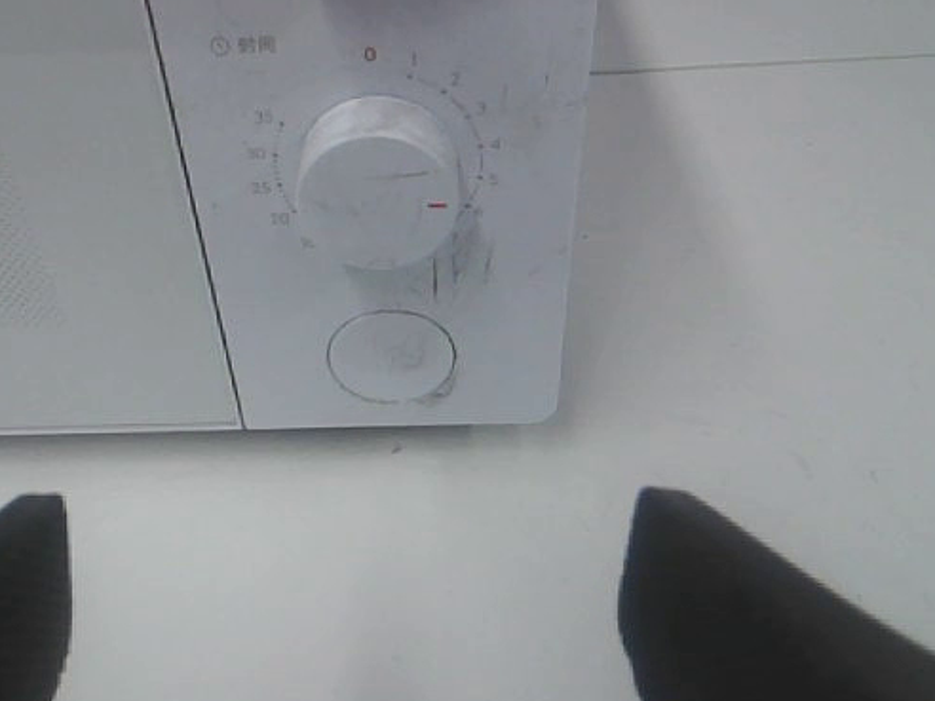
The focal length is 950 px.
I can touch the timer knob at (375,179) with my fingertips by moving 0.008 m to the right, 0.026 m up and 0.100 m forward.
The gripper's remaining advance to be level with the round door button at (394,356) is 0.137 m.
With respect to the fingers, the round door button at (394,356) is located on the right.
